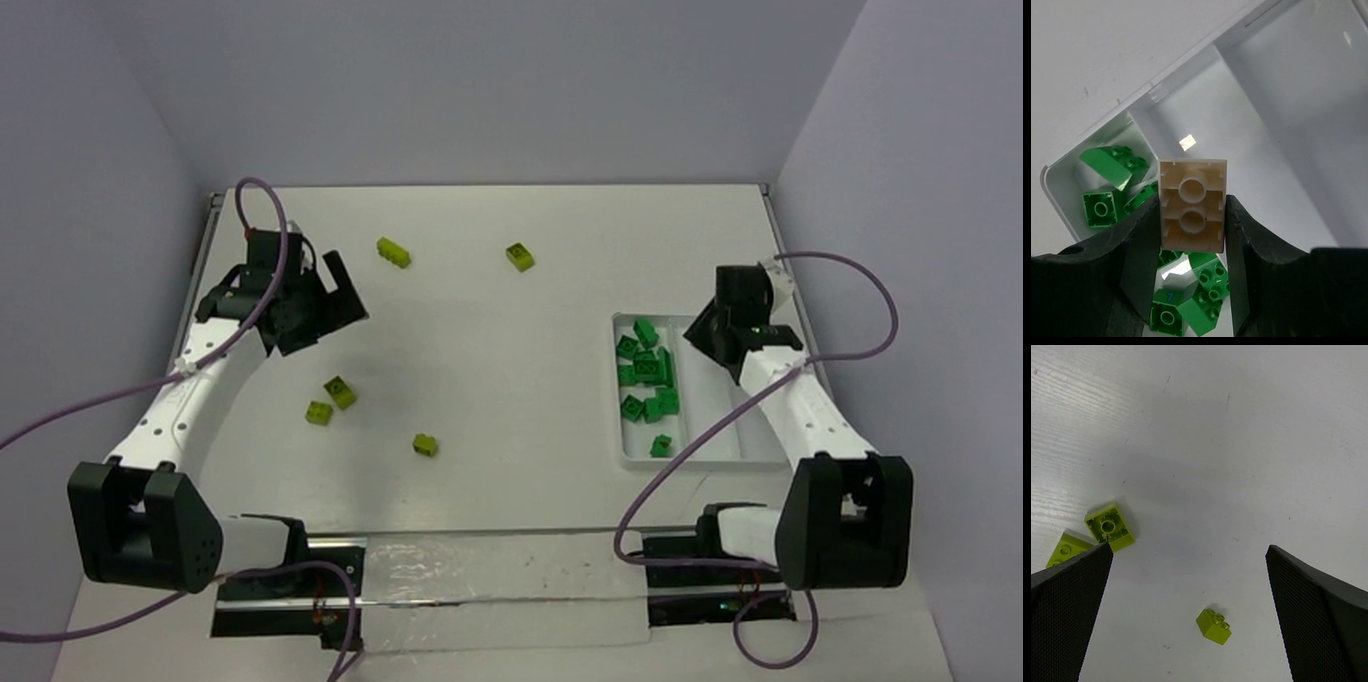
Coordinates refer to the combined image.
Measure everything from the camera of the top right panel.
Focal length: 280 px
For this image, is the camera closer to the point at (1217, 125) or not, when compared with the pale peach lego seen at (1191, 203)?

no

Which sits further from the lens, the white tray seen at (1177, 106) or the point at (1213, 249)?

the white tray seen at (1177, 106)

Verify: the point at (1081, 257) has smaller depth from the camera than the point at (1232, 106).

yes

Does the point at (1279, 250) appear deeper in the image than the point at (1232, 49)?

no

